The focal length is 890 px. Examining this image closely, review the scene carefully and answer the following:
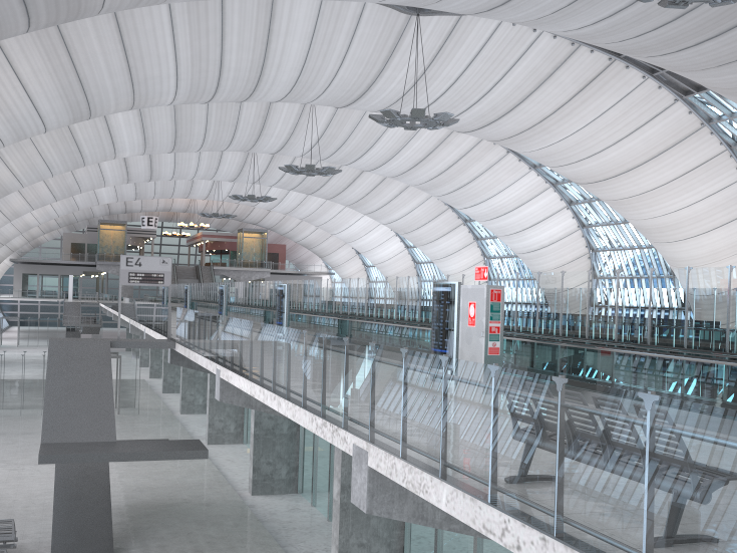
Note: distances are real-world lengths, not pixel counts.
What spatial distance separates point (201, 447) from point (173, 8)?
2268cm

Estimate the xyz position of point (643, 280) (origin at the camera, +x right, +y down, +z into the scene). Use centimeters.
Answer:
(475, 7, 1518)

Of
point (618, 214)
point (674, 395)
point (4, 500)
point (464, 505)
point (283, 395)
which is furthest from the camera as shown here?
point (618, 214)

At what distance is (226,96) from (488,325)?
1328 inches

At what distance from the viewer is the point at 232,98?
1826 inches

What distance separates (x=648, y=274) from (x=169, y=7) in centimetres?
2791

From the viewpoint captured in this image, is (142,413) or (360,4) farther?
(142,413)

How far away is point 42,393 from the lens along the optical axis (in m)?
45.6

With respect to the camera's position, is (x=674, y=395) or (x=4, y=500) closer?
(x=674, y=395)

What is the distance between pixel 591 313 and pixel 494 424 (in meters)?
10.6

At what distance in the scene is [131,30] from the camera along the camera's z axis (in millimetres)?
37830

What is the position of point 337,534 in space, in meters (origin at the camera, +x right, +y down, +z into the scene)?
(-0.69, 5.78, 19.87)

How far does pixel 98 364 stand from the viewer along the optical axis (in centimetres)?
2500

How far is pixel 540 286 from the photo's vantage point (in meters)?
18.6

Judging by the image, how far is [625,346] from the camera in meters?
15.1

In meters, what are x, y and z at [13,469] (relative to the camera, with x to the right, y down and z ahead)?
(-12.59, 6.85, 32.07)

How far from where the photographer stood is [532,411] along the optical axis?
20.0 ft

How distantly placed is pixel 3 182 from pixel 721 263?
1760 inches

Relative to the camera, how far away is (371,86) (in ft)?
149

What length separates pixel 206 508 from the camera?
26.9 m

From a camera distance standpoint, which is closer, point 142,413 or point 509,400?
point 509,400

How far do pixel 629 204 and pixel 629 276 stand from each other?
39.3 m

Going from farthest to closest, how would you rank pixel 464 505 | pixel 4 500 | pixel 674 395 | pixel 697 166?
pixel 697 166 > pixel 4 500 > pixel 674 395 > pixel 464 505
